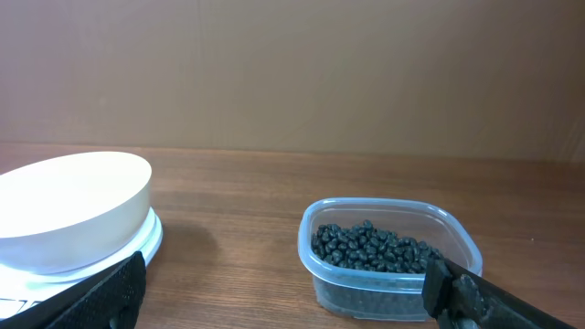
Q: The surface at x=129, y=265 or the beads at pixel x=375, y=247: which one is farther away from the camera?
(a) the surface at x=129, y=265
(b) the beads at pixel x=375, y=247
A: (b) the beads at pixel x=375, y=247
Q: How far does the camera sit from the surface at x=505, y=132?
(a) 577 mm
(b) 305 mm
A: (a) 577 mm
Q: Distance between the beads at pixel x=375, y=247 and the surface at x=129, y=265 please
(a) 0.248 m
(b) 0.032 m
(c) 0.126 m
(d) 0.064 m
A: (a) 0.248 m
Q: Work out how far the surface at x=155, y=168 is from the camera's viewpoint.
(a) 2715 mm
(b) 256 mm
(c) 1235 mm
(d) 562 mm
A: (d) 562 mm
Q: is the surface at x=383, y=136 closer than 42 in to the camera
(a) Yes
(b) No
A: (a) Yes
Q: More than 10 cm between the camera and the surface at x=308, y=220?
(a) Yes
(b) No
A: (a) Yes
